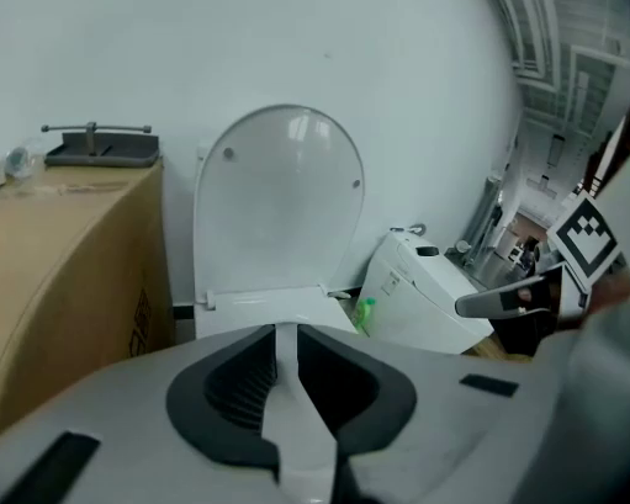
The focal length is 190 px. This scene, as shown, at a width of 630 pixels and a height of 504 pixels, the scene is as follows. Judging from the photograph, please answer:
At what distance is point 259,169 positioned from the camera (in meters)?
0.28

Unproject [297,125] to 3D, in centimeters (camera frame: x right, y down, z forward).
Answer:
(-2.5, -21.7, 27.7)

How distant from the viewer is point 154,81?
0.751ft

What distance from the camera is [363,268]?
1073mm

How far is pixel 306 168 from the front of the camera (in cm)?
32.4

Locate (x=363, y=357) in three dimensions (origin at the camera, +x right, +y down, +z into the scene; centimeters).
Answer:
(2.2, 4.6, 7.7)

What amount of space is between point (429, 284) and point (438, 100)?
33.07 inches

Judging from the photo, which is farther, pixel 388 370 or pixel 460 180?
pixel 460 180

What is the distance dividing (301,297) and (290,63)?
0.62 meters

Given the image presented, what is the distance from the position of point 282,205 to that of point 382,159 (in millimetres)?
565

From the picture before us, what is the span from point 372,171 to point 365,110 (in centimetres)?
23.9

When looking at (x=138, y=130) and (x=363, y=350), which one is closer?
(x=363, y=350)

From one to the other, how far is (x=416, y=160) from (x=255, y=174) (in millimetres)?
835

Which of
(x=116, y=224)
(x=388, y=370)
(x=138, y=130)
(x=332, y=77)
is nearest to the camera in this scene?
(x=388, y=370)

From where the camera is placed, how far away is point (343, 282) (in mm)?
1063

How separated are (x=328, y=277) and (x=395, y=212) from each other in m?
0.62

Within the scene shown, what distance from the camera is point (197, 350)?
7.1cm

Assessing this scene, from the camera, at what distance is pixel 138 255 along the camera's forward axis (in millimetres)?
245

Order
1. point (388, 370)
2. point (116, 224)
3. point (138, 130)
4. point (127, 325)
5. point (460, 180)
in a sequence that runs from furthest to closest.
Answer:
point (460, 180), point (138, 130), point (127, 325), point (116, 224), point (388, 370)

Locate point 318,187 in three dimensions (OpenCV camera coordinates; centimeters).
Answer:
(0.9, -12.7, 35.7)

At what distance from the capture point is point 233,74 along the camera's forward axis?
12.24 inches

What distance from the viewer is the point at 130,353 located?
17.8 cm
